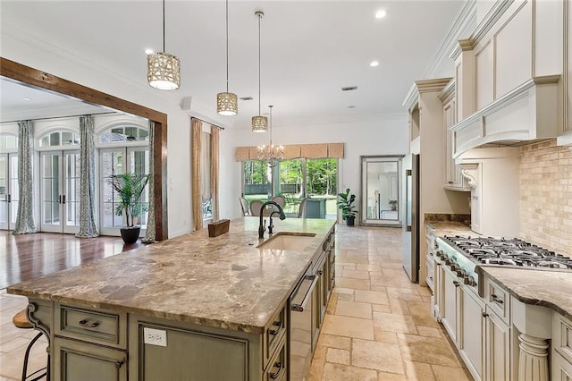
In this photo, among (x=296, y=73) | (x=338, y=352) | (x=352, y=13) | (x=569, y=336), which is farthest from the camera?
(x=296, y=73)

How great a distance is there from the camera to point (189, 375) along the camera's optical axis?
3.40 feet

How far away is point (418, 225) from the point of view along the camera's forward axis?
3.50 metres

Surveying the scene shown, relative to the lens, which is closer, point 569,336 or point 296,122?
point 569,336

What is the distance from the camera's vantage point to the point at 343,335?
241 cm

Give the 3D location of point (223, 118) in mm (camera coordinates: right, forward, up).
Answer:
(-1904, 8258, 2206)

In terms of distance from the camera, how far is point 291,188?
29.0ft

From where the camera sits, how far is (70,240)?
635 centimetres

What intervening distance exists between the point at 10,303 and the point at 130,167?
4.24 m

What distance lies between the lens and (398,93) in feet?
20.0

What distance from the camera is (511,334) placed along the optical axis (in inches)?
50.8

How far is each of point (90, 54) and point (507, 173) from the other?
556 cm

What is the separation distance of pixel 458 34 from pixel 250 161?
6716mm

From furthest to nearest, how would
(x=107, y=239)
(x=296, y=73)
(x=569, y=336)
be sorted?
1. (x=107, y=239)
2. (x=296, y=73)
3. (x=569, y=336)

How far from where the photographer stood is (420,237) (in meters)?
3.46

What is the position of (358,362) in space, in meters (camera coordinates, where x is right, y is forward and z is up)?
(0.56, 2.06, -1.32)

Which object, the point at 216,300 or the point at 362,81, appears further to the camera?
the point at 362,81

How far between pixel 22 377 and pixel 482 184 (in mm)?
3748

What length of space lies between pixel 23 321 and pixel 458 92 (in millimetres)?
3656

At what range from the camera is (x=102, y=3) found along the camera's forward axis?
2.97 m

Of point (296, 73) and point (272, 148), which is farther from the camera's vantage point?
point (272, 148)

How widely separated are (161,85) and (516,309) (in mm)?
2695

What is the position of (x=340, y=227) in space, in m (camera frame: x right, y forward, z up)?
(1.63, 7.96, -1.10)
